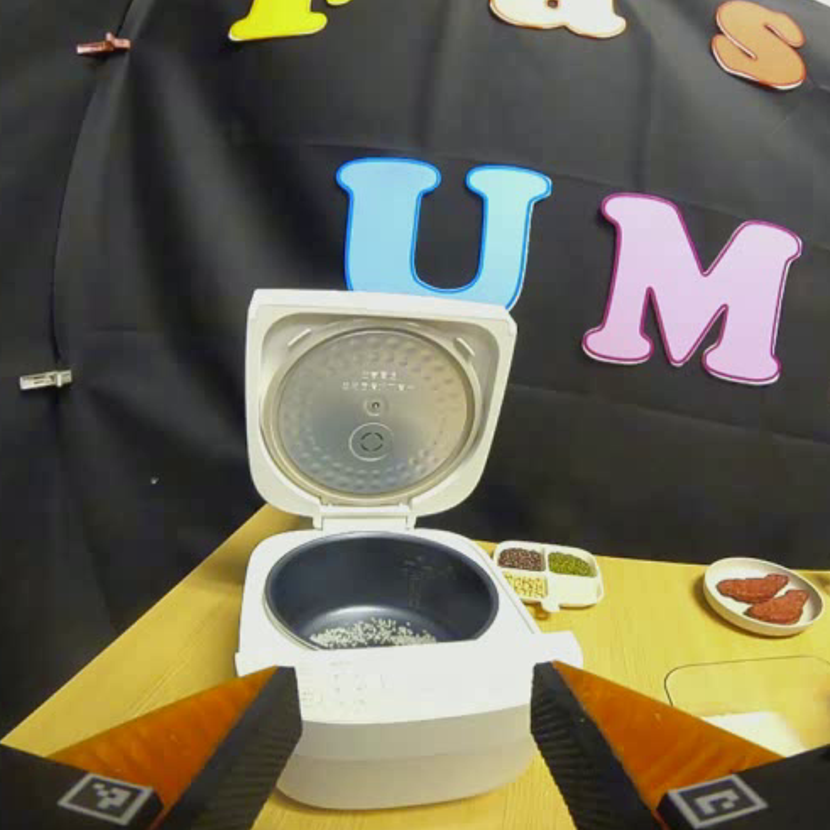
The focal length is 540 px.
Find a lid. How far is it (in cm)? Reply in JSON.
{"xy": [374, 386], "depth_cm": 47.3}
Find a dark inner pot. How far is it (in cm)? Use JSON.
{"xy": [374, 589], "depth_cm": 55.3}
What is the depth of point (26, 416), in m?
0.756
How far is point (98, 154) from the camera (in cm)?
73.1
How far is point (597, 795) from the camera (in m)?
0.085
